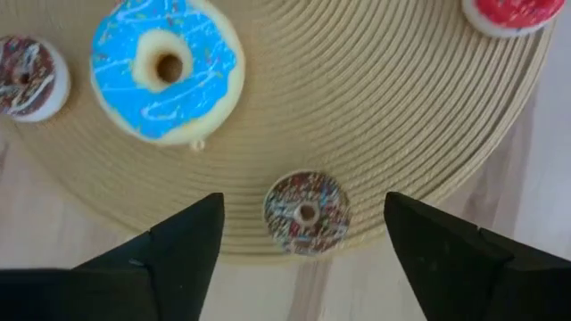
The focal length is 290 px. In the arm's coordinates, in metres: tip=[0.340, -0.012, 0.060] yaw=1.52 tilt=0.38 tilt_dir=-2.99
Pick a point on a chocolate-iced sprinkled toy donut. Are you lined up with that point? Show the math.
Chocolate-iced sprinkled toy donut: pixel (306, 203)
Where the gripper would land: (311, 195)
Error right in the picture ~ -0.003 m
Error up in the picture ~ -0.004 m
Picture right, in the arm's axes = (cos(yaw), sin(yaw)) = (cos(1.52), sin(1.52)) = (0.051, 0.999)
Picture up, in the arm's axes = (-sin(yaw), cos(yaw)) = (-0.999, 0.051)
Move = error right * picture right + error up * picture up = -0.003 * (0.051, 0.999) + (-0.004) * (-0.999, 0.051) = (0.004, -0.003) m
Goal = tip + move = (0.340, -0.012) + (0.004, -0.003) = (0.344, -0.015) m
Distance to move = sqrt(0.004**2 + (-0.003)**2) = 0.005 m
Lined up (within 0.02 m)? 0.005 < 0.02, so yes
